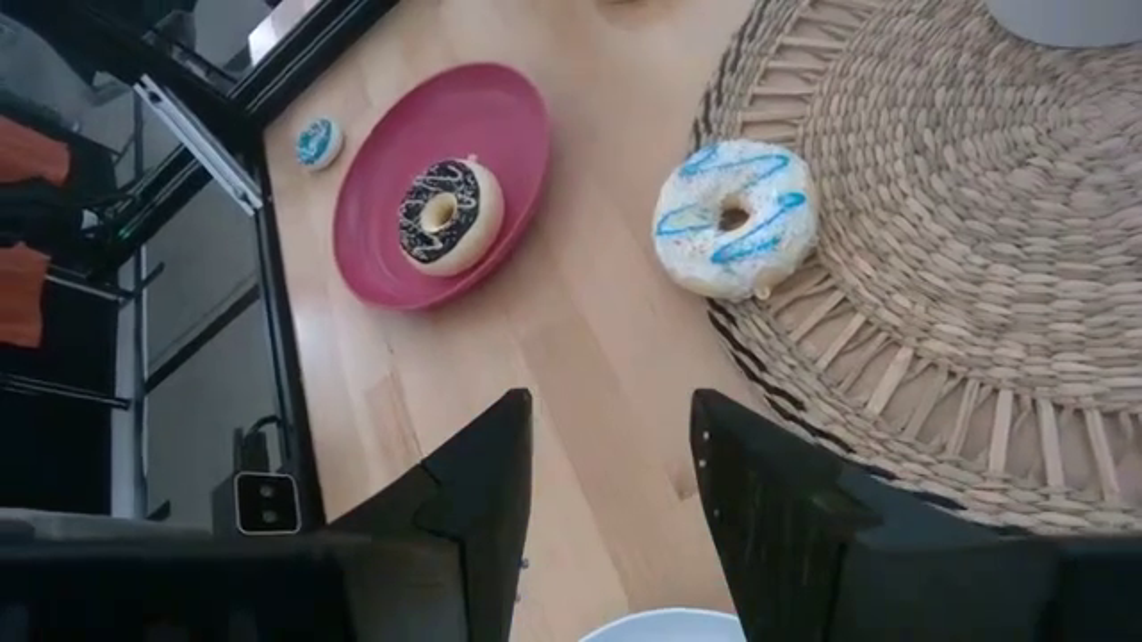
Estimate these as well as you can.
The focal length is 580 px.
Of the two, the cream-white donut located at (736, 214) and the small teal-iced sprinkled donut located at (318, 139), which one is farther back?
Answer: The small teal-iced sprinkled donut.
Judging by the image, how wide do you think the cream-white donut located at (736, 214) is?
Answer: 78 mm.
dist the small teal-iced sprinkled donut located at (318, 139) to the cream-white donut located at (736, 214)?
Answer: 417 mm.
